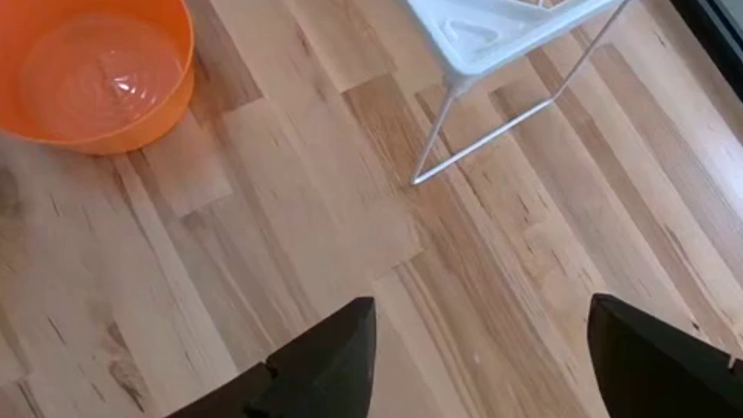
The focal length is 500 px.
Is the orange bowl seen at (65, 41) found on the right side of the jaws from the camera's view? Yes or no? no
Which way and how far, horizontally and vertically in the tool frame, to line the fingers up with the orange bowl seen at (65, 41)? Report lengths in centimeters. left: 24.0 cm, up: 5.7 cm
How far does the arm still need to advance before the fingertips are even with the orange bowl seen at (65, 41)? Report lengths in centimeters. 22.7 cm
